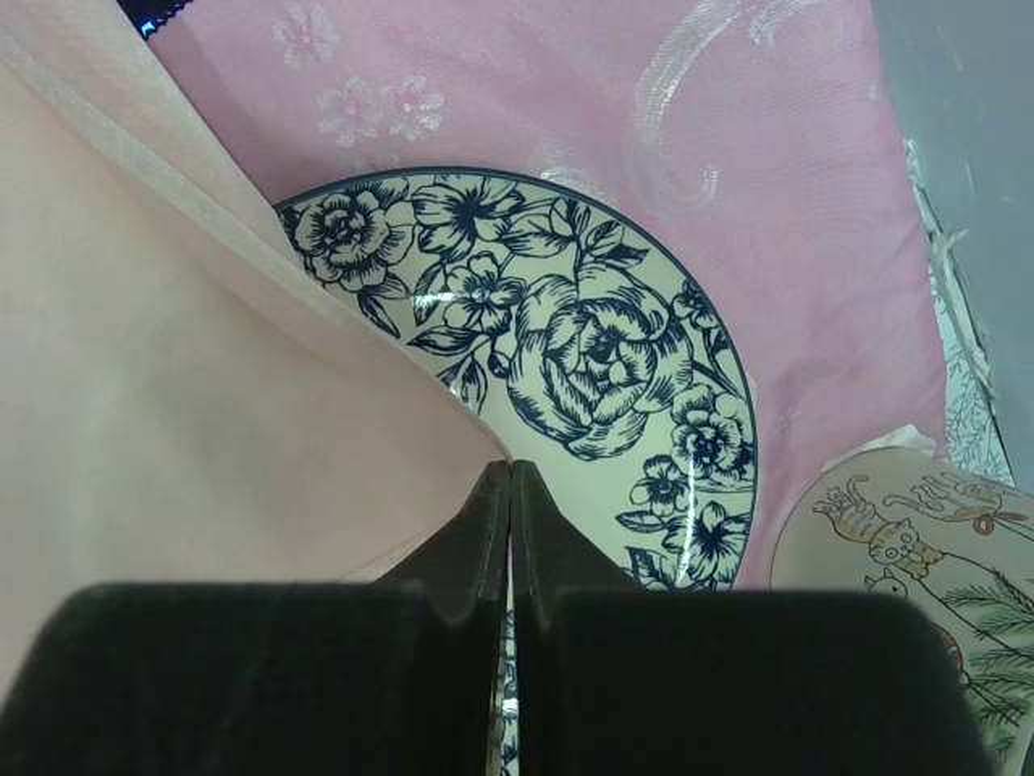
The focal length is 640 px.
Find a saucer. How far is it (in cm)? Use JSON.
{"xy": [554, 316], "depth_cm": 20.6}
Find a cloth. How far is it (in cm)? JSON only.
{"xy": [210, 424], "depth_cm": 17.6}
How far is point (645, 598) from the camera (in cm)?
3.3
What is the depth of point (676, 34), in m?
0.191
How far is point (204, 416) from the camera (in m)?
0.176
